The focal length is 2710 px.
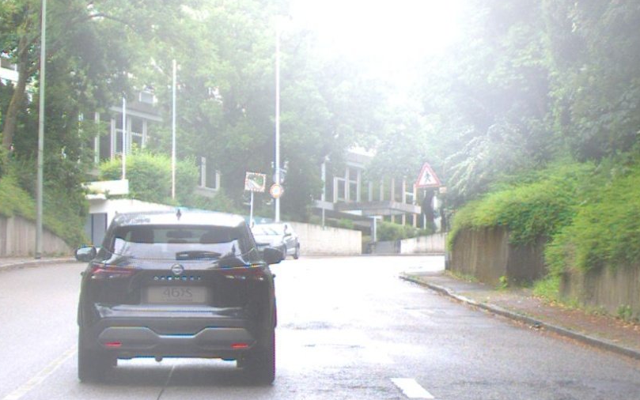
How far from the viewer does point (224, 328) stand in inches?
941

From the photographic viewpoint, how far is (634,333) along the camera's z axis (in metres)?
35.2

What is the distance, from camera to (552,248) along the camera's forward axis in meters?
60.9

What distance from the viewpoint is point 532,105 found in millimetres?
67829

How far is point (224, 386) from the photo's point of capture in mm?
24036

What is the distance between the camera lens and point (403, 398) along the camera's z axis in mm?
22628

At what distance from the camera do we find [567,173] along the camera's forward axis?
63.8 metres

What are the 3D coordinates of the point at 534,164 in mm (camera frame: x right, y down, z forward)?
(5116, -856, 64892)

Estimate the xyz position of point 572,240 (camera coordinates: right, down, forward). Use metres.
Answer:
(4.65, 0.74, 49.94)

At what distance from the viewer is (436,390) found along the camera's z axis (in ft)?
77.9

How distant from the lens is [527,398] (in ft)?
75.2
